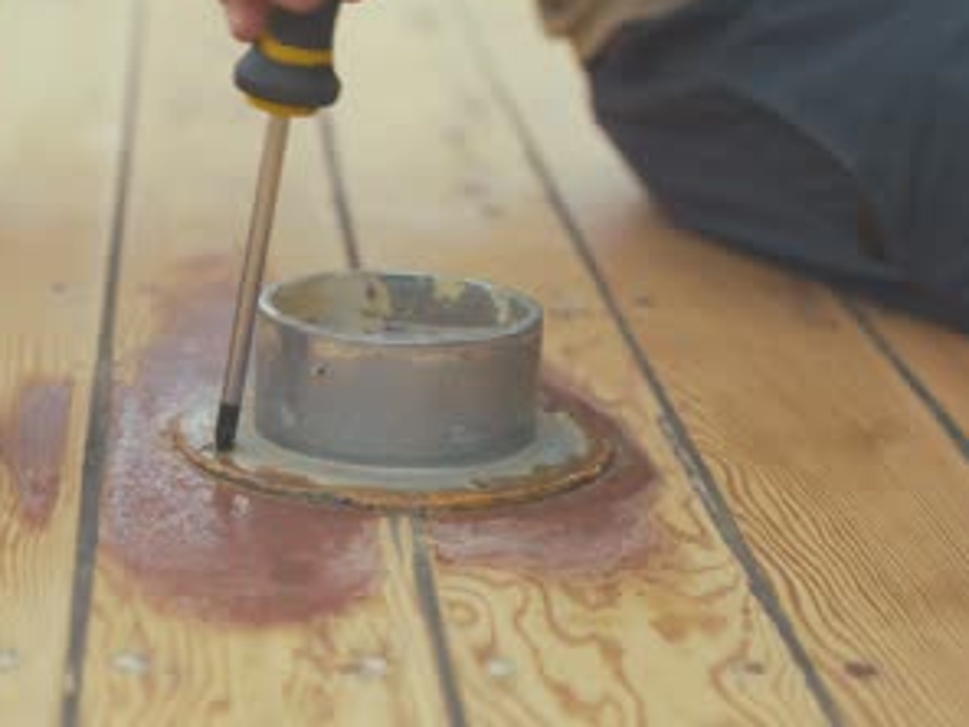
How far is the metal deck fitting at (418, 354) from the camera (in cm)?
130.7
